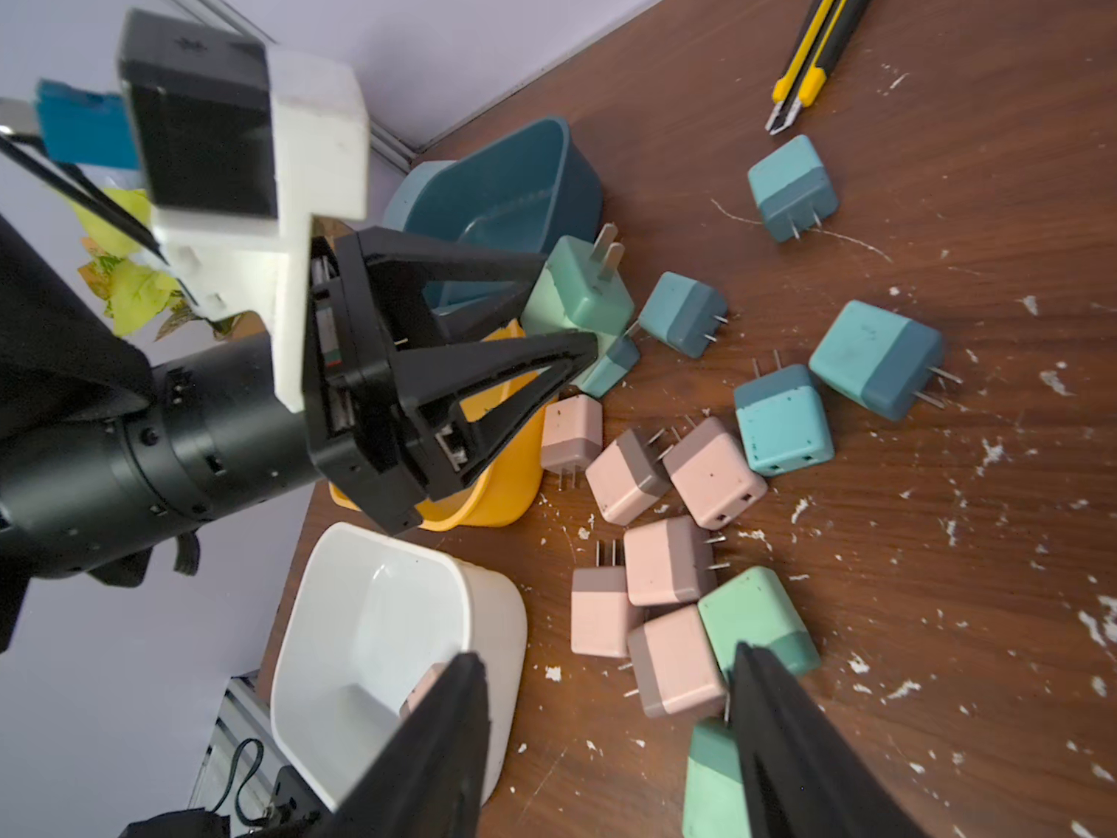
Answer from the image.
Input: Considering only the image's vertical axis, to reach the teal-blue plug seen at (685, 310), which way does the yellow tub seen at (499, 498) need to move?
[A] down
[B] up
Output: B
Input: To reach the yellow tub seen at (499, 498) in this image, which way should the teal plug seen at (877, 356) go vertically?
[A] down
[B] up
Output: A
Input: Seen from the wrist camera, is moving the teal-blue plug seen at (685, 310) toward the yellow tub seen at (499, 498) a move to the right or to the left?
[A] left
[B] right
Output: A
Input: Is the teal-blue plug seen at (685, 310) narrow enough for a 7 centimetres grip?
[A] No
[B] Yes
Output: B
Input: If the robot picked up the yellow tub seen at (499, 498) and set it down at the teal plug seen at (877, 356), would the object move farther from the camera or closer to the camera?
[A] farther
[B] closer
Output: B
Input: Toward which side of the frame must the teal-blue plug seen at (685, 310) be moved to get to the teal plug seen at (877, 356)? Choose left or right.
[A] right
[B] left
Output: A
